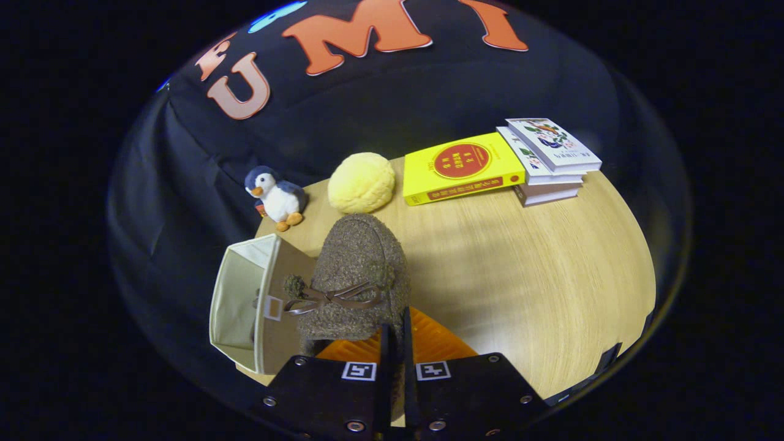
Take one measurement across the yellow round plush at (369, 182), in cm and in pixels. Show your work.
True size ≈ 14.9 cm
Edge pixels: (328, 182), (395, 182)
Size in the image = 395 - 328 = 67 px
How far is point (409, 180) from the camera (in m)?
0.441
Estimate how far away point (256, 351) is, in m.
0.161
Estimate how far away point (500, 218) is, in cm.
35.6
